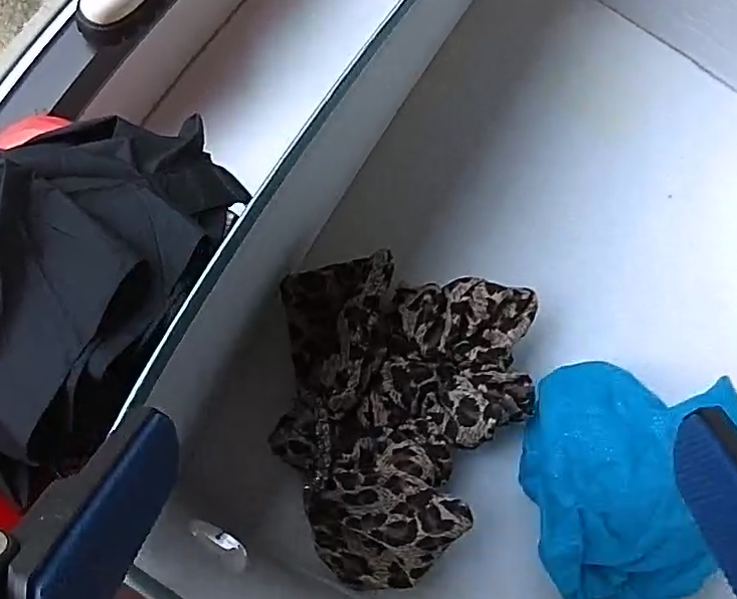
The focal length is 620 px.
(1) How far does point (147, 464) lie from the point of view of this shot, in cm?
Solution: It's roughly 9.9 centimetres from the lens.
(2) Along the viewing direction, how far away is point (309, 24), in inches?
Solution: Close to 33.8 inches.
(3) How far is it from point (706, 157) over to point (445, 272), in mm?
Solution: About 139 millimetres.
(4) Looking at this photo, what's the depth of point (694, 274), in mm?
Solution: The camera is 237 millimetres from point (694, 274).
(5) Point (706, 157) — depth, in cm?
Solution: It's roughly 24.9 centimetres from the lens.
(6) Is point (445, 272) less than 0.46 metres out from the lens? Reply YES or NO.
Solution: YES
